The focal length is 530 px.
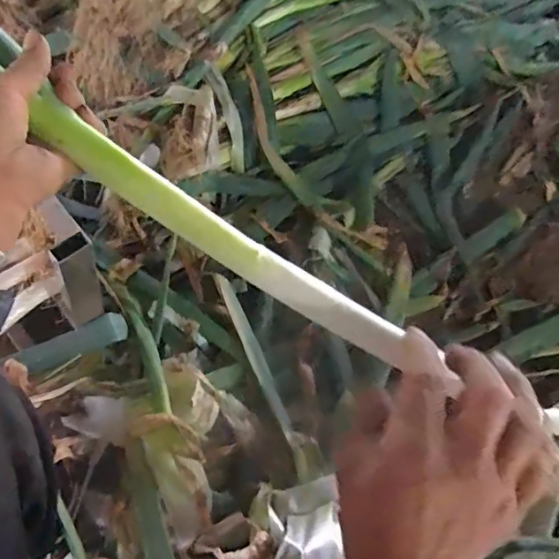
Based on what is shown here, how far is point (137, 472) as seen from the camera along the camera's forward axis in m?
0.603

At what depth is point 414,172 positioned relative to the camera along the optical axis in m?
1.087

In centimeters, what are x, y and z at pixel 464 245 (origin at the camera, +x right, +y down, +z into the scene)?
(31.4, -6.2, 102.2)

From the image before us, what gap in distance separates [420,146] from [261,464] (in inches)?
28.49

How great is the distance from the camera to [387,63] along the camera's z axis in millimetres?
1095

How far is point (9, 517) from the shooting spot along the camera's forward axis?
1.166ft

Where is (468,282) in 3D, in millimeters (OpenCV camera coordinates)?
(306, 3, 980)

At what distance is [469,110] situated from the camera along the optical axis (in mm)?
1180

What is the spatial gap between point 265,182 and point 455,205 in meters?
0.360

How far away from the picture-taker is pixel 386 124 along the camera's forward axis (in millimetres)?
1110

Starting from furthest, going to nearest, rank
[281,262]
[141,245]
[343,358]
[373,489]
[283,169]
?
[283,169] → [141,245] → [343,358] → [281,262] → [373,489]

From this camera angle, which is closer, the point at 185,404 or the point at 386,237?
the point at 185,404

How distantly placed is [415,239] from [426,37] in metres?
0.445

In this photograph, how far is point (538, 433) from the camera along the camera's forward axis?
0.323 metres

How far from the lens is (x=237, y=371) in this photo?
735 mm

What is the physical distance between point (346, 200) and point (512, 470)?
2.444 feet

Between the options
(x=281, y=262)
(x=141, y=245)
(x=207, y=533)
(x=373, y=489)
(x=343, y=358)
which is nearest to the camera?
(x=373, y=489)

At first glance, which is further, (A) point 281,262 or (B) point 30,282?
(B) point 30,282

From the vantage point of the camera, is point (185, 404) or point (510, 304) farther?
point (510, 304)

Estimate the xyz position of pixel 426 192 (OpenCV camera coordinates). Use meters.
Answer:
(0.264, -0.166, 1.070)

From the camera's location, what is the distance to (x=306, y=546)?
570 mm

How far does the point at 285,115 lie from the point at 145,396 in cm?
62.4

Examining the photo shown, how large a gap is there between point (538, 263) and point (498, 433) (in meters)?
0.801
